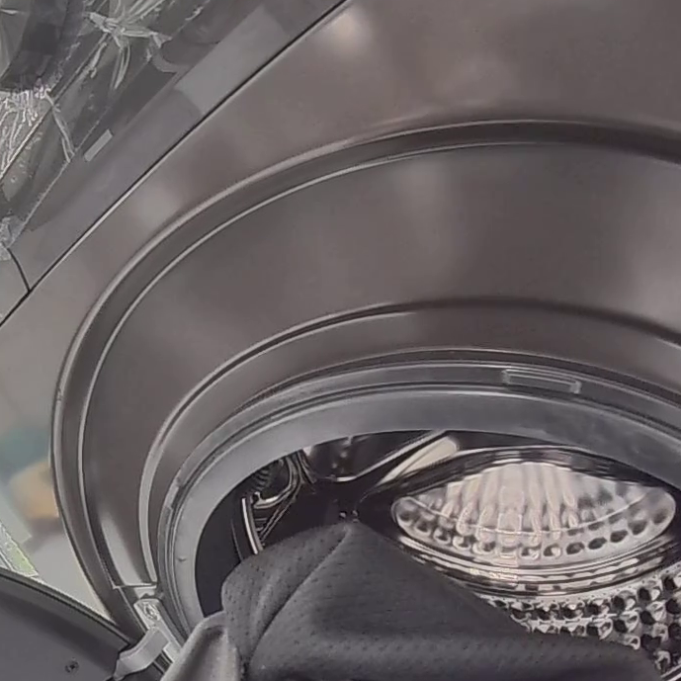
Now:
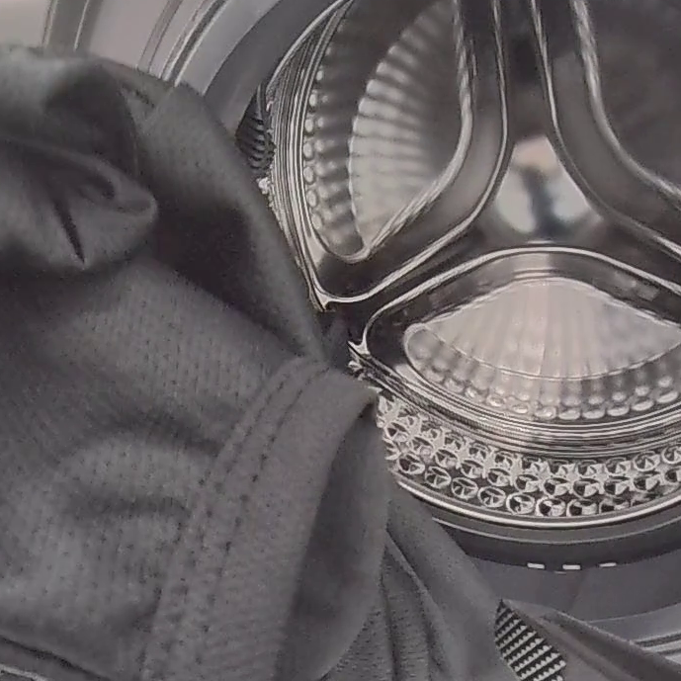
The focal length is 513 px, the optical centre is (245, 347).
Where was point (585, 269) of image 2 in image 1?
[554, 451]
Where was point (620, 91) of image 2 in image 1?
hidden
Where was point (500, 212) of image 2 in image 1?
hidden
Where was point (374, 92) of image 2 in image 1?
hidden
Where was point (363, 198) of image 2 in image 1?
hidden
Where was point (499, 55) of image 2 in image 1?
hidden
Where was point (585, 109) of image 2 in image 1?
hidden
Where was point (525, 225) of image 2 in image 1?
hidden
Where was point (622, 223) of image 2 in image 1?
hidden
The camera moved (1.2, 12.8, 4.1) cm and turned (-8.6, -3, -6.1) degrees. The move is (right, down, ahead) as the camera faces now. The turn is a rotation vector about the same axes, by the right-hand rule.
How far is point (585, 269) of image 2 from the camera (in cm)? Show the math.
Same point in image 1: (554, 451)
Lens distortion: too large to triangulate
Depth ~ 37.9 cm
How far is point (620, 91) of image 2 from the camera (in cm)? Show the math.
Same point in image 1: hidden, so can't triangulate
Depth ~ 30.5 cm
